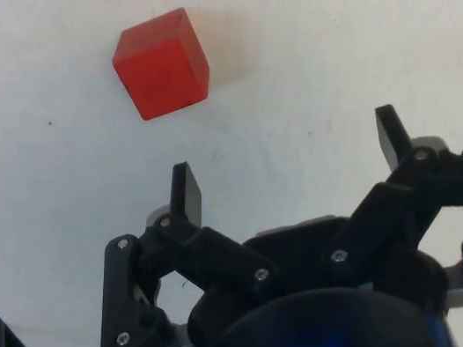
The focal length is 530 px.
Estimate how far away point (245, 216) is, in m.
0.510
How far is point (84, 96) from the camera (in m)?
0.428
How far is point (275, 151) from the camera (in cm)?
45.8
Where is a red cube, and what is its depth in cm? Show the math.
Pixel: (161, 63)
Opposite edges: (143, 22), (179, 109)
Span in pixels = √((179 − 143)² + (109 − 22)²) = 94 px
True span ≈ 6.7 cm
Distance from the camera = focal length × true span / span in pixels = 530 × 6.7 / 94 = 37.8 cm
